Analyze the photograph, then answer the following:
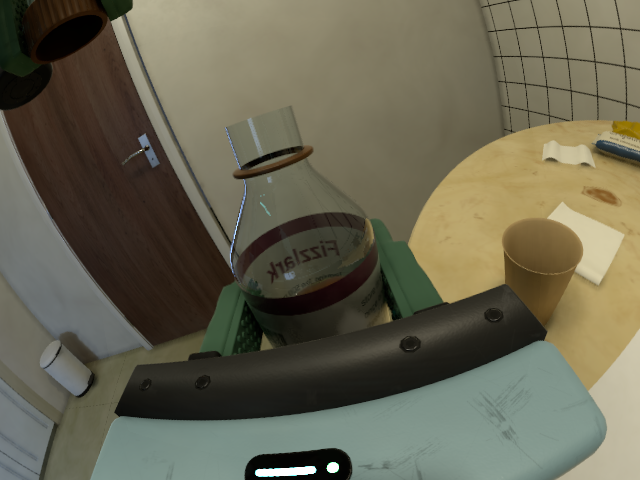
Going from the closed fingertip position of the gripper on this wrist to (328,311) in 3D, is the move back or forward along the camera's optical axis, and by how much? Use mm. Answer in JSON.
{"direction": "back", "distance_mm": 63}

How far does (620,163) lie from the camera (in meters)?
0.33

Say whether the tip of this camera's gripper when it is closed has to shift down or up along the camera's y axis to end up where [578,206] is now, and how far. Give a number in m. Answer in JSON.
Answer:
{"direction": "up", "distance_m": 0.057}

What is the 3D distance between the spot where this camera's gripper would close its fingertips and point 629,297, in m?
0.34

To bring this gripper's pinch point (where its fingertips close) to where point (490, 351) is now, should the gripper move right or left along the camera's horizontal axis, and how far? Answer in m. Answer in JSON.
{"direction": "right", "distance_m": 0.037}

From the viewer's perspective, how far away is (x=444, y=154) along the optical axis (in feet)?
4.36

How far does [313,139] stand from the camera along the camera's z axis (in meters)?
1.18

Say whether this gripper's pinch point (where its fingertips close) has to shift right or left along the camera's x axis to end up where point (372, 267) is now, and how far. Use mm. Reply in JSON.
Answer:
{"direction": "right", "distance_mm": 21}

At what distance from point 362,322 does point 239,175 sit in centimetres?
6.6

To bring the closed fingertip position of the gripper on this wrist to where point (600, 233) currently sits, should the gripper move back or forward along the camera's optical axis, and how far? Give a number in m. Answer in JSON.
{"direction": "forward", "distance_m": 0.093}

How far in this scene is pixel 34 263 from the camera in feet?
3.65

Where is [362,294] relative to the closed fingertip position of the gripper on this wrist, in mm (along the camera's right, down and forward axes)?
(17, 13, -58)

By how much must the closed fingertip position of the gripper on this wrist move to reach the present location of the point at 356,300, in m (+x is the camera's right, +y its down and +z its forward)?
(0.015, 0.014, -0.059)

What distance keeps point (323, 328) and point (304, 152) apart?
5.8 centimetres

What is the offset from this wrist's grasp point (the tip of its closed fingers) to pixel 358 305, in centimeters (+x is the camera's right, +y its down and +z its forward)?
(1.6, 1.6, -5.8)

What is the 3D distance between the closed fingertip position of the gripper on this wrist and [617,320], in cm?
30.9

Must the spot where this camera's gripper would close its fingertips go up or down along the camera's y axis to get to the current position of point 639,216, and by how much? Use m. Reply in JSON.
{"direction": "up", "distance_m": 0.041}

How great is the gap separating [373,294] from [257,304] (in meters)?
0.04

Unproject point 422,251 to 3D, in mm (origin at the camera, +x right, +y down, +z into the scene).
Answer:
(137, 15, 360)

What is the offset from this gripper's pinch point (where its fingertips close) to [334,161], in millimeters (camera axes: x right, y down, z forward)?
(69, -362, 1096)
